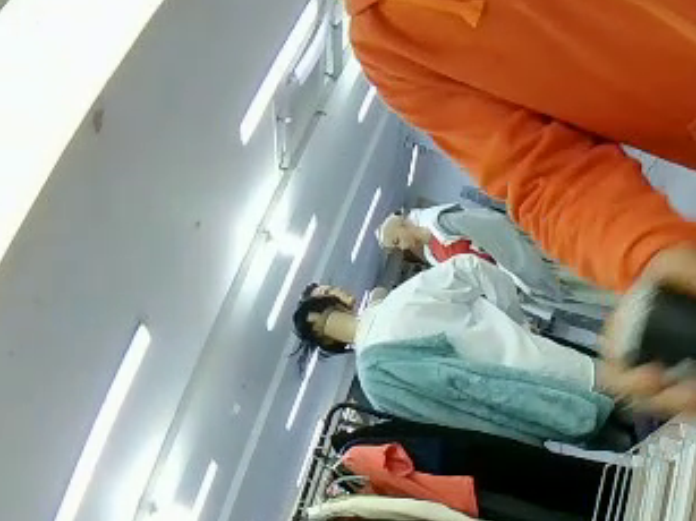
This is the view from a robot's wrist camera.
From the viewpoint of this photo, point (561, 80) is 63.8 centimetres away.
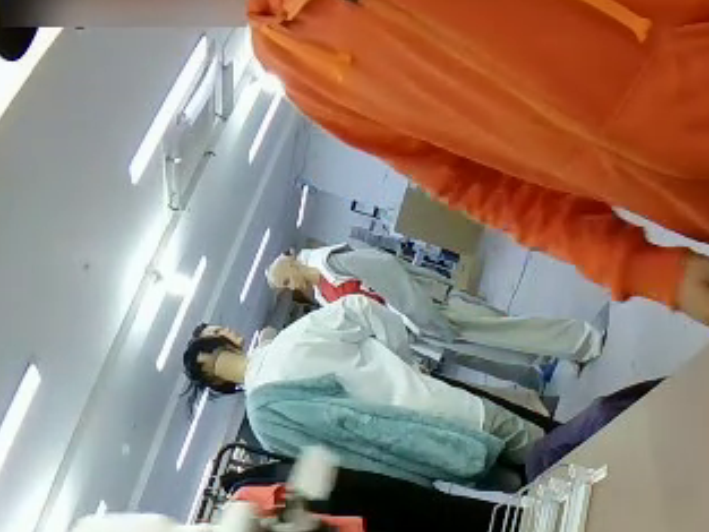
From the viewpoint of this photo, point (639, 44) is 59.7 centimetres away.
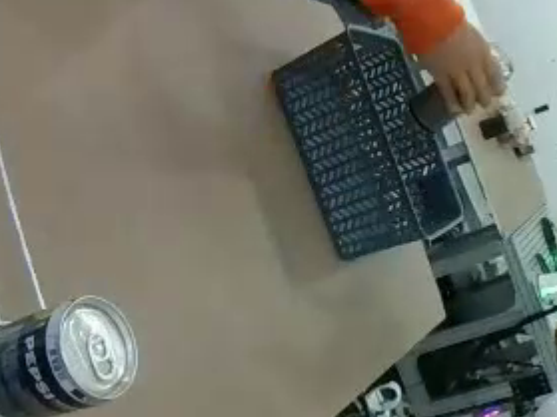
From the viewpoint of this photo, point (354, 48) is 91.5 centimetres away.
